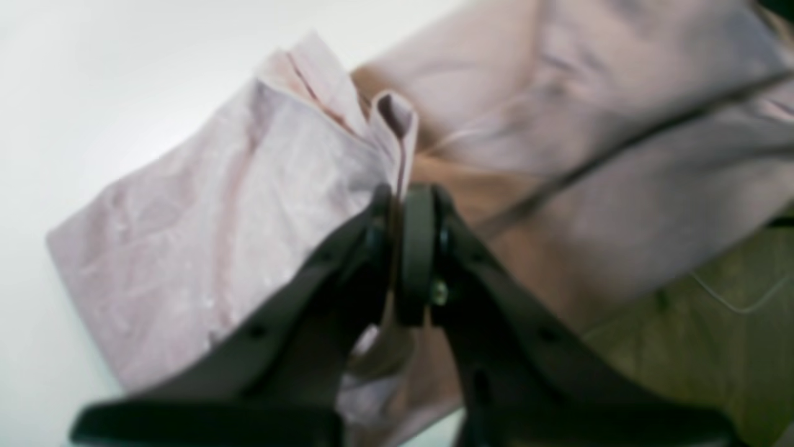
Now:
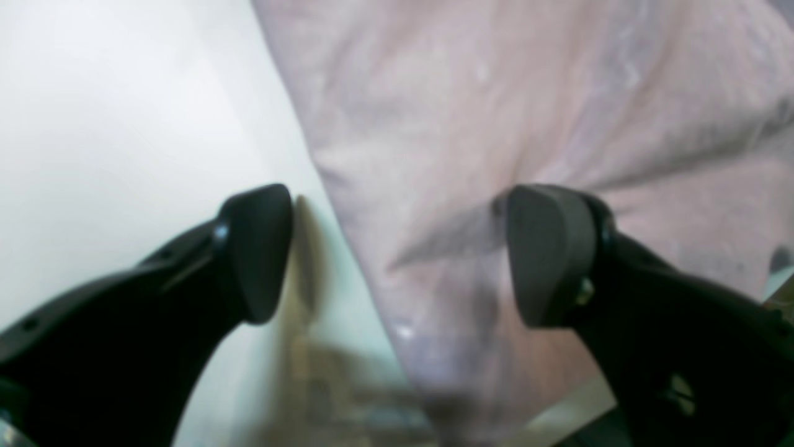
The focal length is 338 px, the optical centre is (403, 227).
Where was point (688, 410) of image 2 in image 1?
on the gripper
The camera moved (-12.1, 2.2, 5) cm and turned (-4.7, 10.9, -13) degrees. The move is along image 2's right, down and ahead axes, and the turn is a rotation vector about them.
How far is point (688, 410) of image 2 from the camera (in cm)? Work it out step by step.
In image 1: it moves with the camera, so can't triangulate
Estimated depth ≈ 5.6 cm
